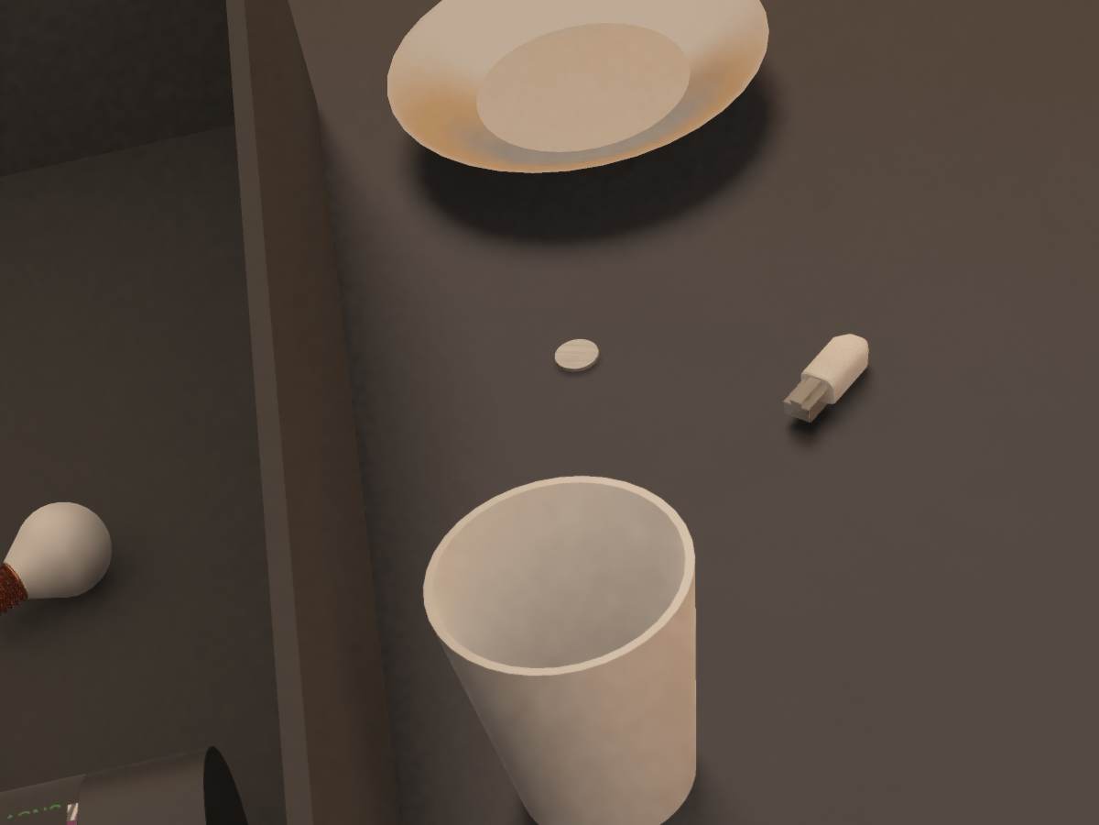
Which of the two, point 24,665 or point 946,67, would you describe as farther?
point 946,67

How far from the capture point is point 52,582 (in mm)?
1007

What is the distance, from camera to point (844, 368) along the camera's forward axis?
103.4 cm

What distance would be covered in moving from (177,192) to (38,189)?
0.230 ft

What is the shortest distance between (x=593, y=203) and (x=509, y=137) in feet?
0.208

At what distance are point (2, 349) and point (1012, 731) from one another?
48.3 cm

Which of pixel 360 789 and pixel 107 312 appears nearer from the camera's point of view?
pixel 360 789

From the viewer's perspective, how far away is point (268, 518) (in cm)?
79.2

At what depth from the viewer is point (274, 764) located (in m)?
0.946

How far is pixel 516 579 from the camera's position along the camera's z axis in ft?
2.955

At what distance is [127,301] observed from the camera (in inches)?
45.69

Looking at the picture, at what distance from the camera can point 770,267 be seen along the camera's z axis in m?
1.106

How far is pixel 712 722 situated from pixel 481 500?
0.499 ft

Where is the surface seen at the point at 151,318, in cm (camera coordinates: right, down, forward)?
(-17.1, -4.0, 114.9)

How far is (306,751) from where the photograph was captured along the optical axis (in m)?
0.721

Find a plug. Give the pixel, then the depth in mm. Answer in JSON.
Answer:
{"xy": [828, 377], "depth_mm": 1030}

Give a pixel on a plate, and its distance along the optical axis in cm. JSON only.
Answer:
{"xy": [571, 77], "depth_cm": 122.6}

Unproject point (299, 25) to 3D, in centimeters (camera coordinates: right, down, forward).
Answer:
(-12.2, -18.9, 130.6)

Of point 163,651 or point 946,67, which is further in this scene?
point 946,67
